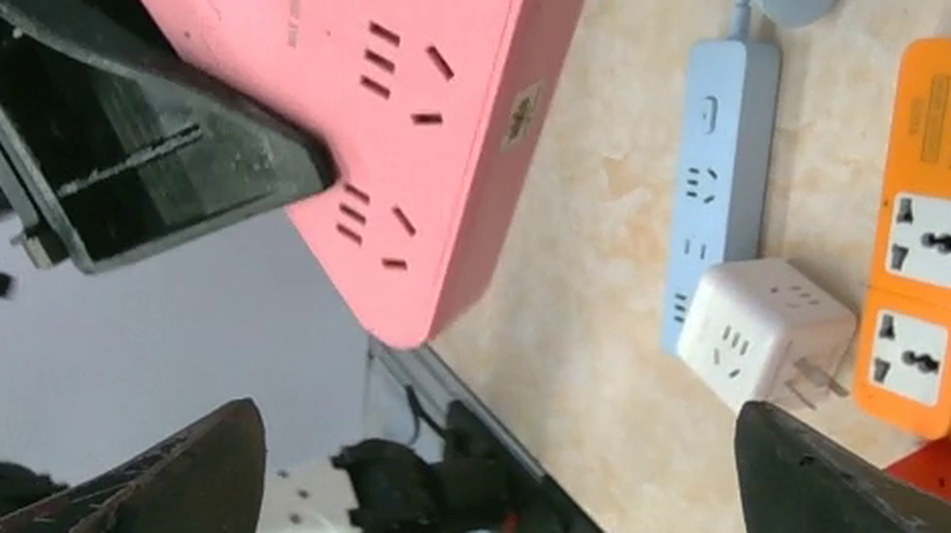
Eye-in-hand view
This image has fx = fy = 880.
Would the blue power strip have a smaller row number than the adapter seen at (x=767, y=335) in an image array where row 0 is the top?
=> yes
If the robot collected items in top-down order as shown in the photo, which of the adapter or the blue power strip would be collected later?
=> the adapter
